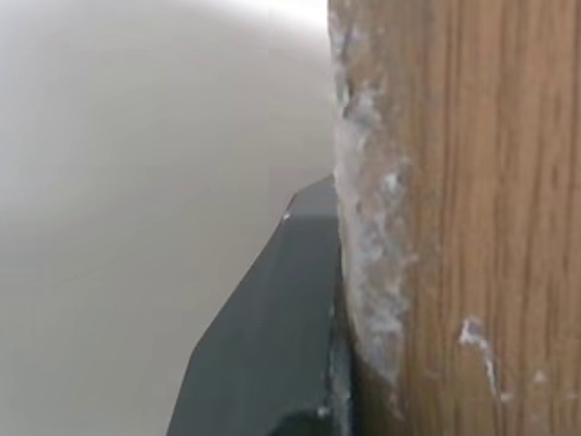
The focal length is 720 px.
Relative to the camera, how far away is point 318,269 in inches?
2.75

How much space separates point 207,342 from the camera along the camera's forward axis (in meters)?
0.066

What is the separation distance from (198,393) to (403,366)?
0.017m

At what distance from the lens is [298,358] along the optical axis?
6.1cm

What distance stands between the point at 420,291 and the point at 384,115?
0.048ft

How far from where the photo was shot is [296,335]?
0.208 feet

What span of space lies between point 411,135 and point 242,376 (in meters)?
0.024

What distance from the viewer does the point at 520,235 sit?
5.6 cm

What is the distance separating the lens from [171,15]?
0.418 feet

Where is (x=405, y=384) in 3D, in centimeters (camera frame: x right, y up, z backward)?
(1.0, -1.4, -6.1)

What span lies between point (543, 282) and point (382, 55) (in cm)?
2.2

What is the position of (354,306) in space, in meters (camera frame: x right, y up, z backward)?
(0.006, -0.007, -0.062)

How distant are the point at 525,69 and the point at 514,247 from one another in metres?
0.014

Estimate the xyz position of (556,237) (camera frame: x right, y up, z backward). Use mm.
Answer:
(21, -2, -56)

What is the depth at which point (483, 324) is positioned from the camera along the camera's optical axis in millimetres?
58

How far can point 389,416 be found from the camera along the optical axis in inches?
2.49

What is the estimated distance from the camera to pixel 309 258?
0.235 ft
